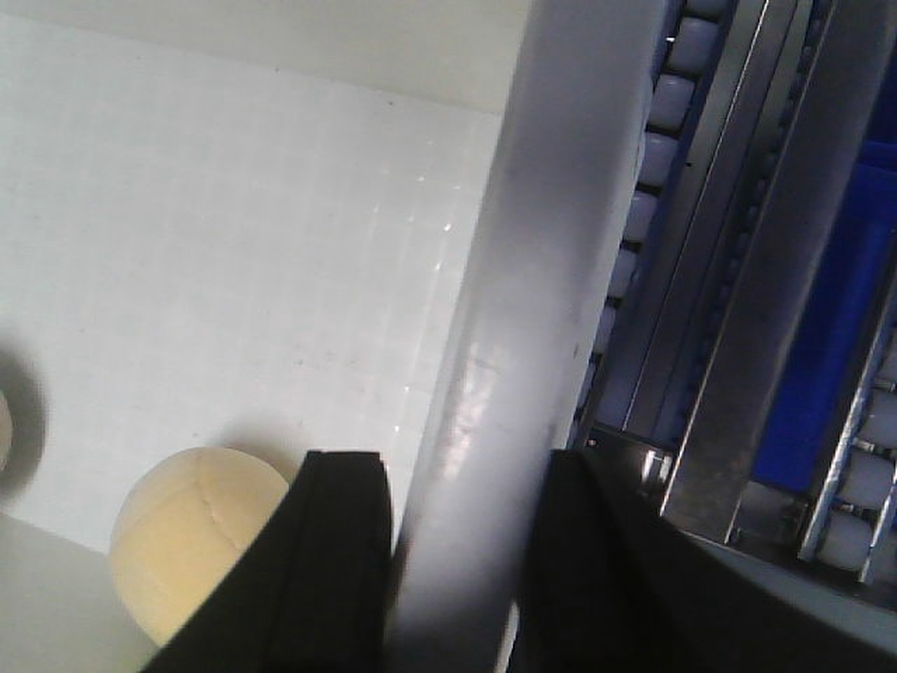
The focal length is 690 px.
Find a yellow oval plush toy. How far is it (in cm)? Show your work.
Position in the image: (198, 540)
Opposite edges: (122, 602), (243, 451)
Apparent size = sqrt((243 - 122)**2 + (602 - 451)**2) = 193 px
Real size ~ 7.3 cm
Depth = focal length * real size / apparent size = 690 * 7.3 / 193 = 26.1 cm
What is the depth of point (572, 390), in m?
0.091
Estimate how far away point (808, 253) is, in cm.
36.3
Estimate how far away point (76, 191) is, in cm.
35.7
